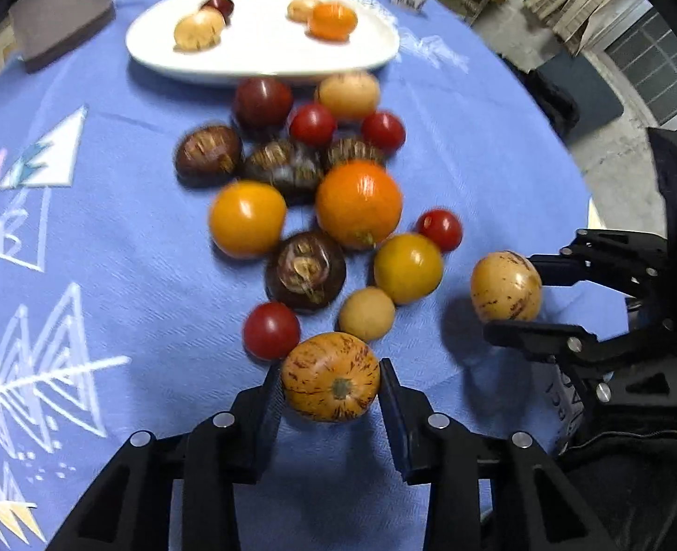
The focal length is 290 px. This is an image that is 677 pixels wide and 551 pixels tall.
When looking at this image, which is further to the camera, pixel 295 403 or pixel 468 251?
pixel 468 251

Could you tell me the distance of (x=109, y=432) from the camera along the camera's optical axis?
98 millimetres

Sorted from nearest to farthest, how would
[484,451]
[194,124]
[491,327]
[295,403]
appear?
[484,451], [295,403], [491,327], [194,124]

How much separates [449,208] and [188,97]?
0.697 feet

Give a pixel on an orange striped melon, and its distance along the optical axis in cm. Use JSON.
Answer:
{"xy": [331, 376], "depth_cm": 10.0}

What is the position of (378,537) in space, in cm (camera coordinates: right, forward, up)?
(2.5, 11.6, -15.4)

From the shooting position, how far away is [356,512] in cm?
12.0

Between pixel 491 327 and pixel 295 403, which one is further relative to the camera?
pixel 491 327

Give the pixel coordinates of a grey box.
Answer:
[62, 17]

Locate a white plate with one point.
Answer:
[261, 54]

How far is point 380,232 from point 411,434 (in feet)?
0.306

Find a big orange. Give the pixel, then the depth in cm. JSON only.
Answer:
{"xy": [358, 204], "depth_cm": 13.0}

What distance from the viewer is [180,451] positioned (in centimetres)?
6.3

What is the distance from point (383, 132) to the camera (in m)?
0.170

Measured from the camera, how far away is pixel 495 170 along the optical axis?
0.231m

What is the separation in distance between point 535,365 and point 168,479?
0.798 feet

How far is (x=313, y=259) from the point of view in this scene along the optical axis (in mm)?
134

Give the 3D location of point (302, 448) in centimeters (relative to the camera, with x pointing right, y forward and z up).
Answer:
(-1.8, 12.5, -8.7)

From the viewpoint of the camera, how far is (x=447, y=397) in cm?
15.5

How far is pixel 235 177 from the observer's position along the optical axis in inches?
6.01

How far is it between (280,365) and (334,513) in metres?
0.096

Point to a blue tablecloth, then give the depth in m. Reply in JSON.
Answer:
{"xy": [98, 265], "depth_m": 0.119}
